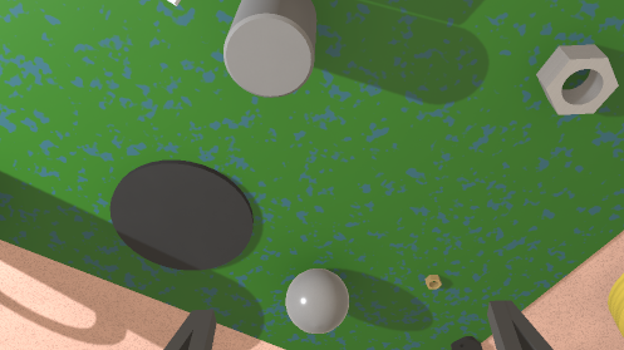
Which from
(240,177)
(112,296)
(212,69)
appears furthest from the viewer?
(112,296)

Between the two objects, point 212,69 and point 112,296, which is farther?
point 112,296

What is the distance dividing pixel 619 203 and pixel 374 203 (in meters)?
0.16

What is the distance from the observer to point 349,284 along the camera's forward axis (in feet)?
1.29

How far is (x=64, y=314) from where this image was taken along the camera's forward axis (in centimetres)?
42.5

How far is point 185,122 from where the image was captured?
1.041 ft

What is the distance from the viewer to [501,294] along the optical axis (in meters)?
0.40

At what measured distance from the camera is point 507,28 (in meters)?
0.28

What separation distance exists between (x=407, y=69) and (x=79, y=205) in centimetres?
22.3

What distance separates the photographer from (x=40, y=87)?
307 mm

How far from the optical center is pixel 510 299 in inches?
15.73

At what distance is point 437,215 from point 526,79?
0.10 m

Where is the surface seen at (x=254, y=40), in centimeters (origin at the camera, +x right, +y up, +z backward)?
(-2.5, 5.8, -23.4)

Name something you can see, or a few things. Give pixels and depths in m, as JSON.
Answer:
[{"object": "ball", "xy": [317, 301], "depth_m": 0.352}, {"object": "nut", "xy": [583, 93], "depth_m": 0.290}, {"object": "coaster", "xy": [181, 215], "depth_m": 0.354}, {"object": "cylinder", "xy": [271, 39], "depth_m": 0.234}]

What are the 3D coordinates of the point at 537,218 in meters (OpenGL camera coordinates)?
(0.147, -0.029, -0.353)

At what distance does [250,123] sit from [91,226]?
0.449ft

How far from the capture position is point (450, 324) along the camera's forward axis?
418 mm

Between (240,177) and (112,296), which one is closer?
(240,177)
